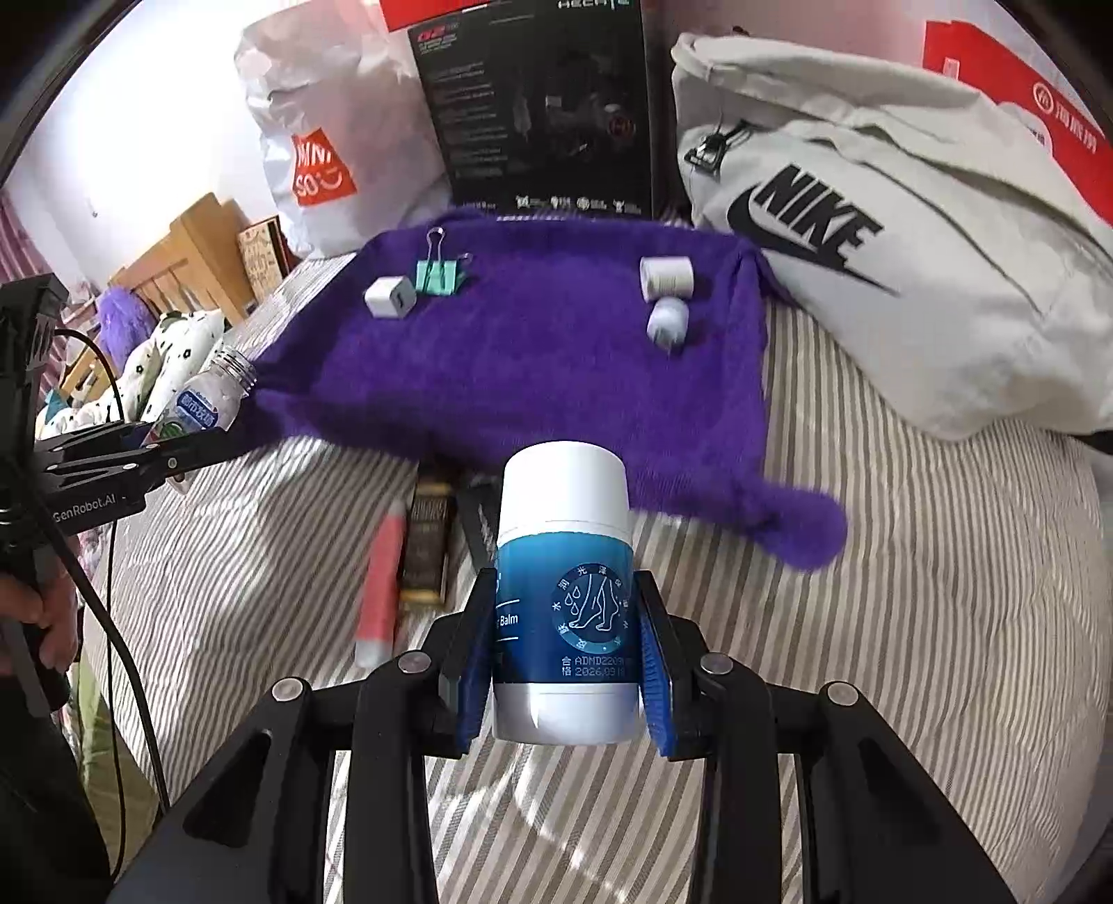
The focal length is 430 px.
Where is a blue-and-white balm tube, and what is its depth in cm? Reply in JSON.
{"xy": [565, 619], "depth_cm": 8.8}
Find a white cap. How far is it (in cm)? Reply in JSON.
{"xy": [558, 487], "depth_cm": 10.3}
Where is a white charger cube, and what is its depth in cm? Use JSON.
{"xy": [391, 296], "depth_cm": 28.4}
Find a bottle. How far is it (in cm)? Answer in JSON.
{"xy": [210, 397], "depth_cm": 16.5}
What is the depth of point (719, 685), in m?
0.068
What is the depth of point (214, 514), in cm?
23.8
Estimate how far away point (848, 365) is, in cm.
23.1
